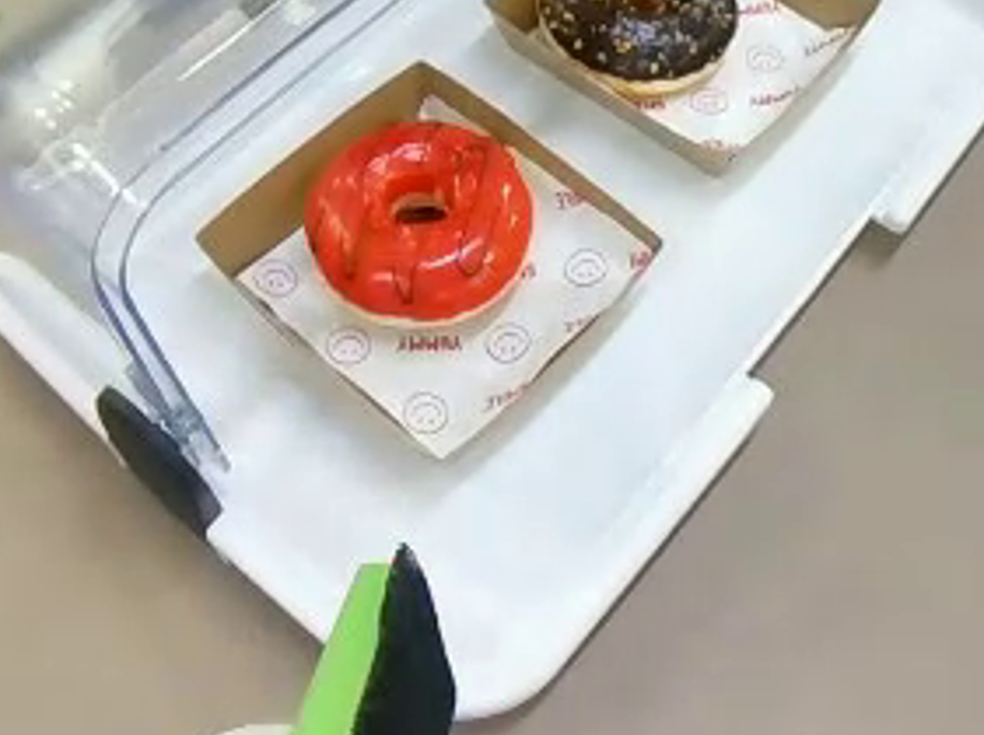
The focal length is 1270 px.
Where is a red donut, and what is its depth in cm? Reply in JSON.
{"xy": [414, 225], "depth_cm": 52.4}
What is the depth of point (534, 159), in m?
0.55
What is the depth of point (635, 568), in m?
0.44
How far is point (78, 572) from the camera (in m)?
0.44
